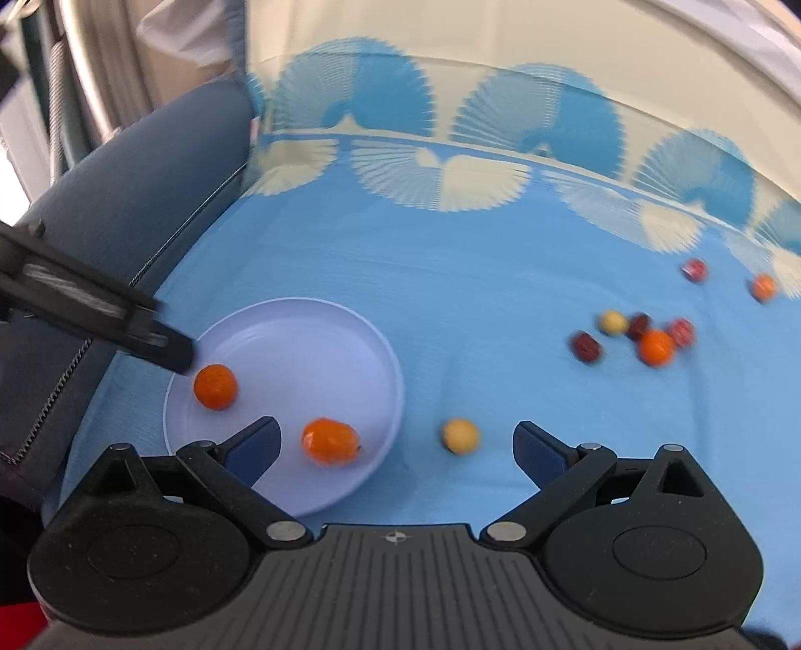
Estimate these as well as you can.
Can you measure the beige fruit at (461, 436) to the pale lilac plate at (310, 320)? ~17.0 cm
What would you say the width of the beige fruit at (461, 436) is? About 2.9 cm, judging by the image.
Of the beige fruit at (461, 436) and the dark grey cushion, which sits deeper in the scene? the dark grey cushion
How far is the dark grey cushion at (124, 200) to the dark red fruit at (695, 270)? Estimated: 69.4 cm.
How much distance separates the camera from the dark red fruit at (695, 270)? The camera is 36.7 cm from the dark red fruit at (695, 270).
